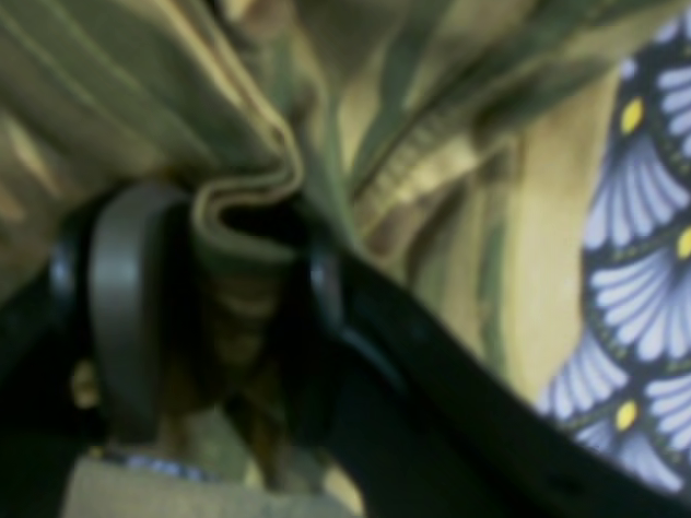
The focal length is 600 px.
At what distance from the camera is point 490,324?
0.13 metres

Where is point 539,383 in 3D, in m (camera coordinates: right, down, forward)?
(0.040, 0.027, 0.138)

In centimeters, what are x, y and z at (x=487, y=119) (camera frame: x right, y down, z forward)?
(2.2, -2.2, 10.4)

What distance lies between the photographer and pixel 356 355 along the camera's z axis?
0.270 feet

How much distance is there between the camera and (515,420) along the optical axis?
0.229 ft

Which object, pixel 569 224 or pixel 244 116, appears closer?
pixel 244 116

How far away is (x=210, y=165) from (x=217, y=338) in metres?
0.03

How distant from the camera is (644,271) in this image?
14.2 cm

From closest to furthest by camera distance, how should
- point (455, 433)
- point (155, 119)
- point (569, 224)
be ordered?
point (455, 433) < point (155, 119) < point (569, 224)

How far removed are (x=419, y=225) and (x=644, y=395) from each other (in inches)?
2.87

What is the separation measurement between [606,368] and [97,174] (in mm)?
117

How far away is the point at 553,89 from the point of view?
102 millimetres

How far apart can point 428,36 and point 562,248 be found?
0.178ft

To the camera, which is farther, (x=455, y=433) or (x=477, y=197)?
(x=477, y=197)

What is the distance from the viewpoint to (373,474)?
0.09m

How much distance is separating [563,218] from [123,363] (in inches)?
3.48

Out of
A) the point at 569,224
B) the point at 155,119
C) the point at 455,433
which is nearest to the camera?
the point at 455,433

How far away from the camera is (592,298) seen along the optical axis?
5.59 inches

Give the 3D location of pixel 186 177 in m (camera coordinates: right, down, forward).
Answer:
(-0.026, -0.013, 0.095)

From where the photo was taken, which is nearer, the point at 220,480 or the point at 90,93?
the point at 90,93

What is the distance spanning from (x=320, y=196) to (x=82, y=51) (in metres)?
0.04

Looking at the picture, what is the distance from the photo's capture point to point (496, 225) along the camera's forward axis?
0.395 feet

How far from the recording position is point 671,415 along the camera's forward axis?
5.96 inches
